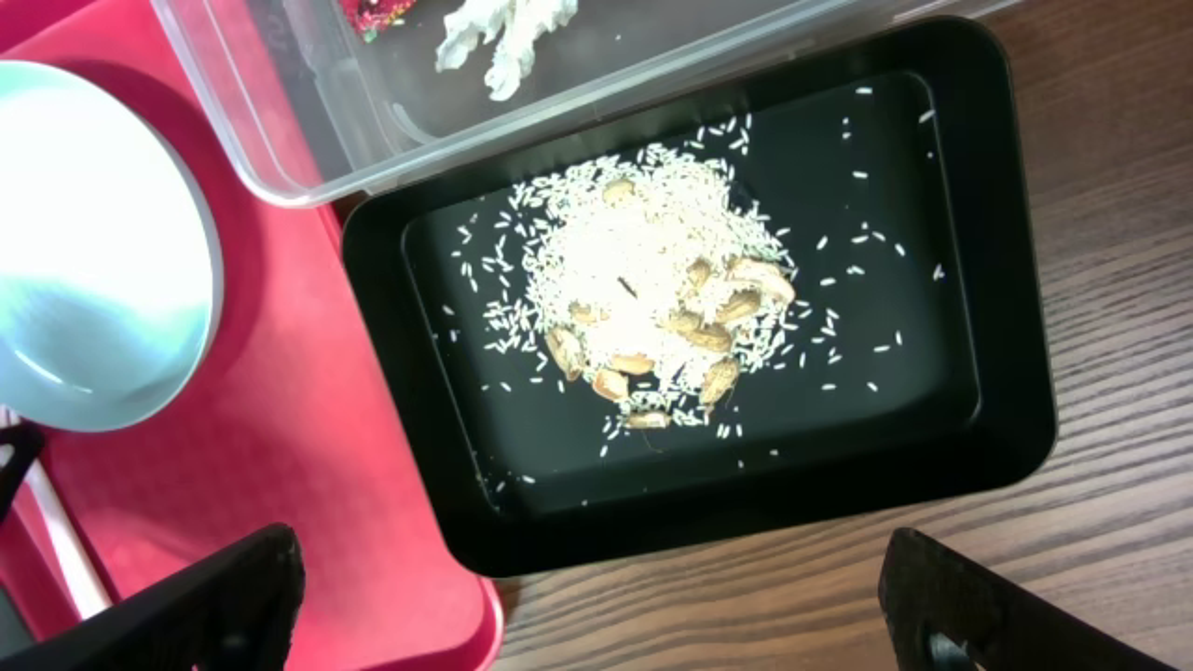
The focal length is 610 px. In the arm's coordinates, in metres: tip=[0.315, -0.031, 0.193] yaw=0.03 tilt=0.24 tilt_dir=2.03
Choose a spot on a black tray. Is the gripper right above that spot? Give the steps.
Black tray: at (850, 450)
Going straight down, the gripper lands at: (635, 323)
Offset right in the image ≈ 0.104 m
Offset up in the image ≈ -0.059 m
Image right, in the arm's axes = (cos(yaw), sin(yaw)) = (cos(0.03), sin(0.03)) = (1.000, 0.030)
Image up, in the arm's axes = (-sin(yaw), cos(yaw)) = (-0.030, 1.000)
Move = offset right * image right + offset up * image up = 0.104 * (1.000, 0.030) + (-0.059) * (-0.030, 1.000) = (0.106, -0.056) m
Target = tip + move = (0.315, -0.031) + (0.106, -0.056) = (0.421, -0.087) m
Length of the move = sqrt(0.106^2 + (-0.056)^2) = 0.120 m
Lined up (within 0.02 m)? 0.120 >= 0.02, so no
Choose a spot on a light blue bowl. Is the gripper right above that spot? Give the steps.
Light blue bowl: at (109, 245)
Going straight down, the gripper lands at: (635, 323)
Offset right in the image ≈ -0.275 m
Offset up in the image ≈ 0.033 m
Image right, in the arm's axes = (cos(yaw), sin(yaw)) = (cos(0.03), sin(0.03)) = (1.000, 0.030)
Image up, in the arm's axes = (-sin(yaw), cos(yaw)) = (-0.030, 1.000)
Move = offset right * image right + offset up * image up = -0.275 * (1.000, 0.030) + 0.033 * (-0.030, 1.000) = (-0.276, 0.025) m
Target = tip + move = (0.315, -0.031) + (-0.276, 0.025) = (0.039, -0.006) m
Length of the move = sqrt((-0.276)^2 + 0.025^2) = 0.277 m
Lined up (within 0.02 m)? 0.277 >= 0.02, so no
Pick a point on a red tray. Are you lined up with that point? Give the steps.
Red tray: at (274, 444)
Going straight down, the gripper lands at: (635, 323)
Offset right in the image ≈ -0.196 m
Offset up in the image ≈ -0.075 m
Image right, in the arm's axes = (cos(yaw), sin(yaw)) = (cos(0.03), sin(0.03)) = (1.000, 0.030)
Image up, in the arm's axes = (-sin(yaw), cos(yaw)) = (-0.030, 1.000)
Move = offset right * image right + offset up * image up = -0.196 * (1.000, 0.030) + (-0.075) * (-0.030, 1.000) = (-0.194, -0.081) m
Target = tip + move = (0.315, -0.031) + (-0.194, -0.081) = (0.121, -0.112) m
Length of the move = sqrt((-0.194)^2 + (-0.081)^2) = 0.210 m
Lined up (within 0.02 m)? 0.210 >= 0.02, so no
